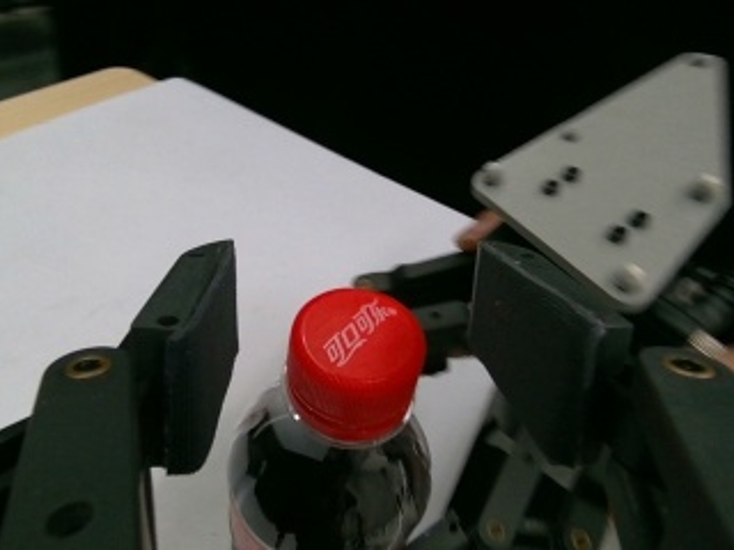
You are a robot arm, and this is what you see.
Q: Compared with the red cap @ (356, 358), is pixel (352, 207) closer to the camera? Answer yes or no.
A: No
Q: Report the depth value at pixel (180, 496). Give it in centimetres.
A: The estimated depth of pixel (180, 496) from the camera is 27.2 cm.
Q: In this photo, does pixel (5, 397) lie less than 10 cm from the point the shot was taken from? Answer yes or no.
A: No
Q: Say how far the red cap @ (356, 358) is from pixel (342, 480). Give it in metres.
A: The red cap @ (356, 358) and pixel (342, 480) sit about 0.041 m from each other.
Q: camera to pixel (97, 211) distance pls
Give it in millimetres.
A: Pixel (97, 211) lies at roughly 407 mm from the camera.
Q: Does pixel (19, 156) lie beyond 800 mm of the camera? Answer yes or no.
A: No
